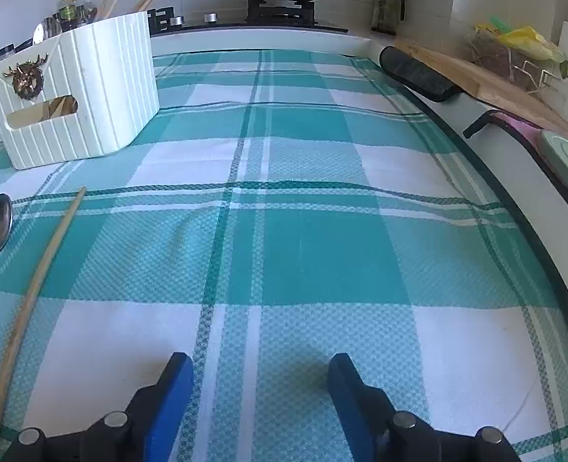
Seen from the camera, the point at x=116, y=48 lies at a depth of 20 cm.
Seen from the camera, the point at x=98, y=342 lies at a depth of 12 cm.
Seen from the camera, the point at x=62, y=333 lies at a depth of 12 cm.
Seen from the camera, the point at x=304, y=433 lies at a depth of 10 cm.
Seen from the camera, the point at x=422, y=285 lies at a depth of 15 cm.
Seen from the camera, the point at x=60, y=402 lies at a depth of 9 cm.
